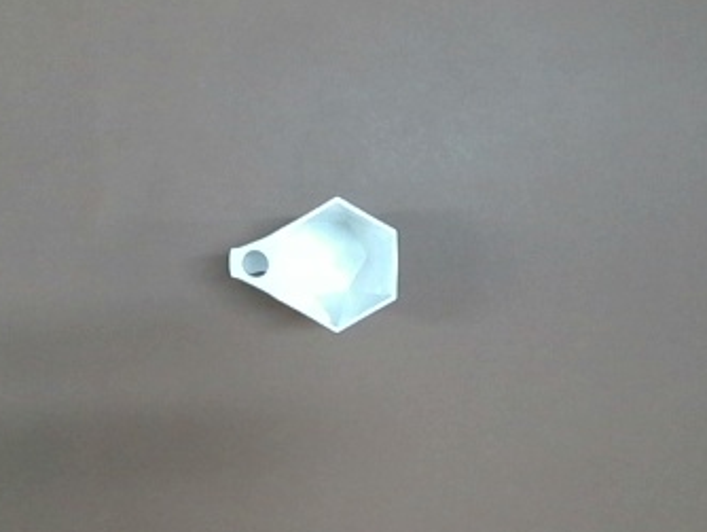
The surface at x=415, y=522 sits 647 mm from the camera.
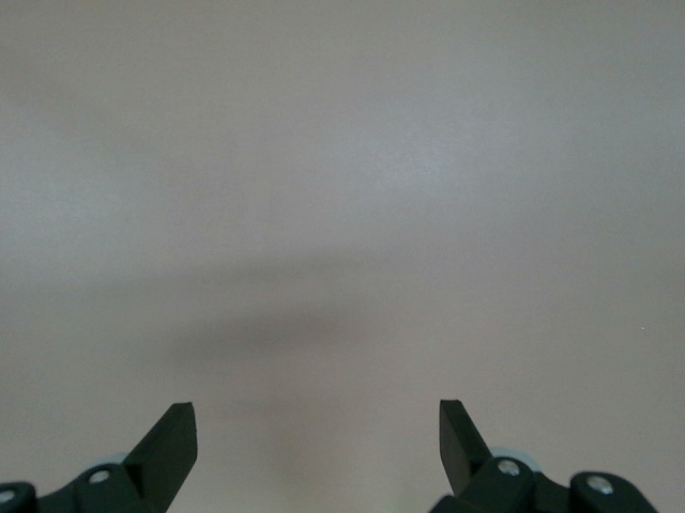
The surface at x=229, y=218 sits 608 mm from the camera.
